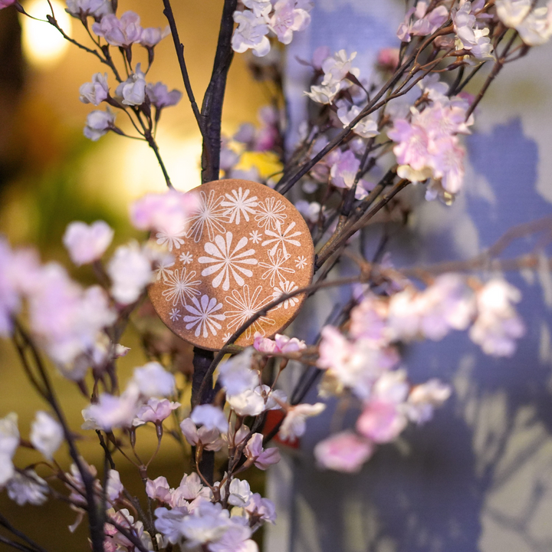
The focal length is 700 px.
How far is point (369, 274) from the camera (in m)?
0.351
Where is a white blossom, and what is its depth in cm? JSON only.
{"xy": [129, 273], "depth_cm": 32.9}
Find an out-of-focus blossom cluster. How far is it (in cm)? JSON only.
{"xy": [381, 356], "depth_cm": 32.8}
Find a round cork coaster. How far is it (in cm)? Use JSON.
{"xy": [234, 264], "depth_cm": 45.8}
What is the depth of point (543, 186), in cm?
58.1
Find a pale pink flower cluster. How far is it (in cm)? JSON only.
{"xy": [432, 142], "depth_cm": 38.3}
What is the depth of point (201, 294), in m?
0.454
